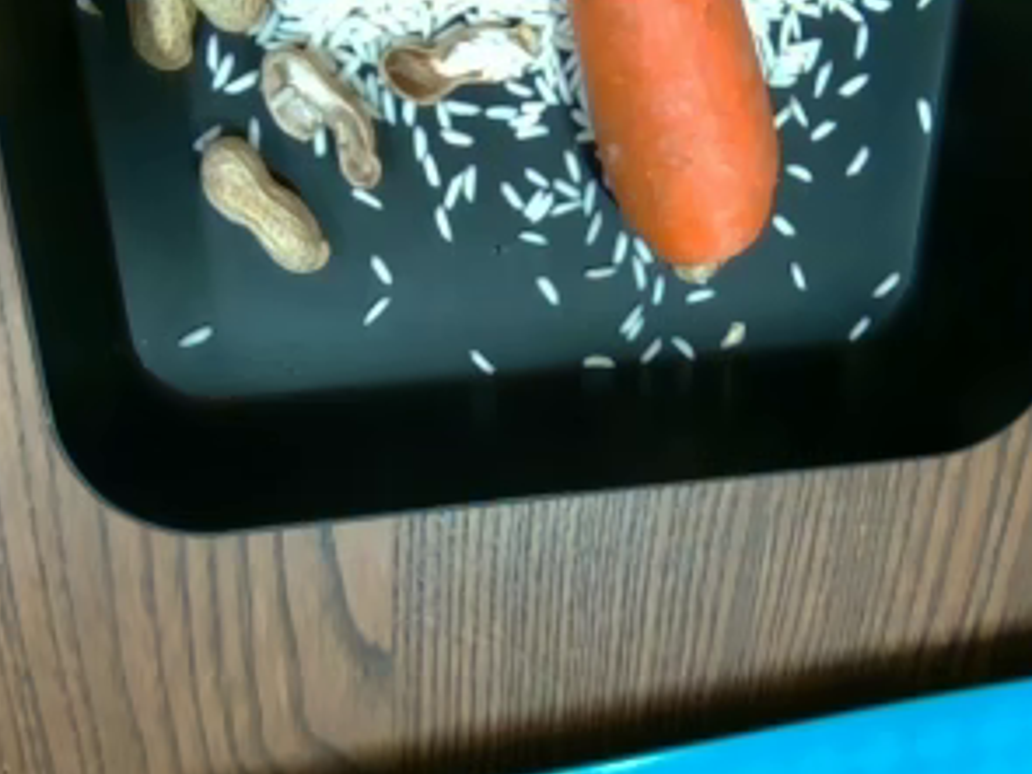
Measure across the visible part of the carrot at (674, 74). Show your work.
Real span ≈ 2.9 cm
Endpoints: (590, 91), (758, 59)
Span in the image = sqrt((758 - 590)^2 + (91 - 59)^2) = 171 px
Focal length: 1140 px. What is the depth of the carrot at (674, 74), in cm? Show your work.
Distance = focal length * real span / span in the image = 1140 * 2.9 / 171 = 19.3 cm
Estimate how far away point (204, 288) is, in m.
0.216
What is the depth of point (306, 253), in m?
0.210
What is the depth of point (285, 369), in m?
0.227
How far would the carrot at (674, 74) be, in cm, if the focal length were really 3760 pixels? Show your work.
Distance = focal length * real span / span in the image = 3760 * 2.9 / 171 = 63.8 cm
